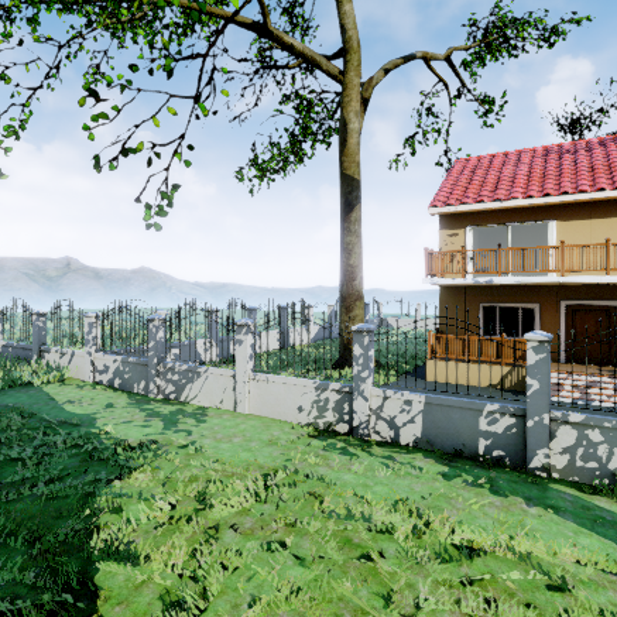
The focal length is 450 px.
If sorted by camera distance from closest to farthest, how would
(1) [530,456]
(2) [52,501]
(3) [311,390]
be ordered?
(2) [52,501]
(1) [530,456]
(3) [311,390]

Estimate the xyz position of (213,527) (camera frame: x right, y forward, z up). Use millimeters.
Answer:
(-1204, 5581, -2694)

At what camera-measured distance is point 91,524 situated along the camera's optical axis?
5.59 meters

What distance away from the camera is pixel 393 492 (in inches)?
281

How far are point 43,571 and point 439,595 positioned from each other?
4100mm

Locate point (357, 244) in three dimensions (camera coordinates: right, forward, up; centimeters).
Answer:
(189, 1890, 265)

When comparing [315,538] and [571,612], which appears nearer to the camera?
[571,612]

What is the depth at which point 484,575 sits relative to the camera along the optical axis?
16.4ft

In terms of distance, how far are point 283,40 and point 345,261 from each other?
9.74 meters

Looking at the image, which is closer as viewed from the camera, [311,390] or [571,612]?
[571,612]

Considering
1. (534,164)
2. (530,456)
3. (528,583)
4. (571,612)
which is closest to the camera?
(571,612)

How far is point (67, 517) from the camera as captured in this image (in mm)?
5714

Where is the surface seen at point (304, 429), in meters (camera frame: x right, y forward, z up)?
(-0.17, 10.23, -2.68)

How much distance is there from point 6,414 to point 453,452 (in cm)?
1014

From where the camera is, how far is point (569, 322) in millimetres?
17502

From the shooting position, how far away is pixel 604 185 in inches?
645

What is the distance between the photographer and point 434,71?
23143 millimetres

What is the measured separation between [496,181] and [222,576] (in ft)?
61.8

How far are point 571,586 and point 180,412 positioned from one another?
8.36 m

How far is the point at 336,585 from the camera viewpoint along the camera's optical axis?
468 centimetres

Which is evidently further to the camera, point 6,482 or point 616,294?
point 616,294

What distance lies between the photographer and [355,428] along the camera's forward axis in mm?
10137

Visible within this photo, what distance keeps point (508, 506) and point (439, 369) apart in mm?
10837
